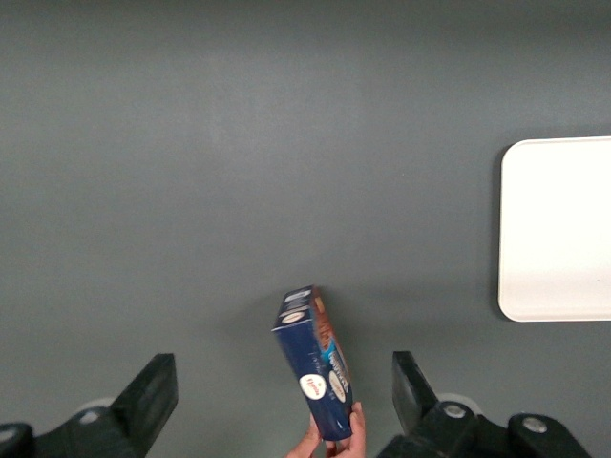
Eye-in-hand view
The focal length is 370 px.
Looking at this photo, what's the depth of the spot at pixel (474, 107)? Give it in cm. Reply in plain English.
Depth: 49.4 cm.

Distance of the spot at pixel (64, 90) relative to the spot at pixel (248, 87)? Give it in cm. Reply in plain English.
It's about 25.6 cm.

Work out how far the spot at pixel (457, 51) is from the camera's viewpoint. Give it in cm. Reply in plain English.
Roughly 48.1 cm from the viewpoint.

How far from the camera would you say the spot at pixel (132, 434) is? Give it in cm. Reply in plain English.
Close to 11.5 cm.

farther from camera: the spot at pixel (270, 412) or the spot at pixel (64, 90)? Reply in plain English.
It's the spot at pixel (270, 412).

Guess how far the spot at pixel (248, 87) is from the lens. Give it in cm. Reply in plain English.
Maybe 49.7 cm.

How far from the camera would you say the spot at pixel (412, 85) is? Give it in cm. Reply in plain English.
It's 49.0 cm away.

